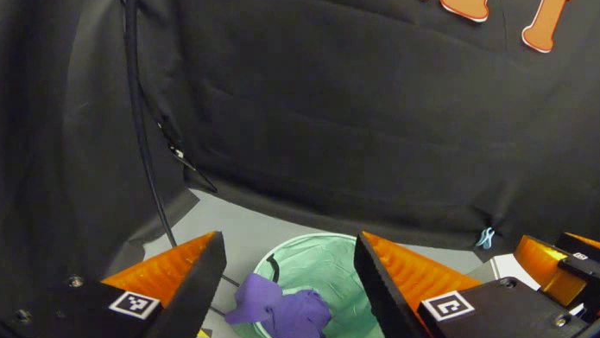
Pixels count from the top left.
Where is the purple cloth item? It is at the left side of the round green container, partly inside it.
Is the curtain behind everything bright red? No, the curtain is black.
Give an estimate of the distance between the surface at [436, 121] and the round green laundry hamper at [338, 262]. 0.530 meters
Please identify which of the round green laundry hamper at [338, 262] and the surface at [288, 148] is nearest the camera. the round green laundry hamper at [338, 262]
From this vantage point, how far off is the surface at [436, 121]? 0.715 meters
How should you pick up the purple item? Pinch a fold of the fabric and lift gently.
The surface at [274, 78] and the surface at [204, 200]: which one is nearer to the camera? the surface at [274, 78]
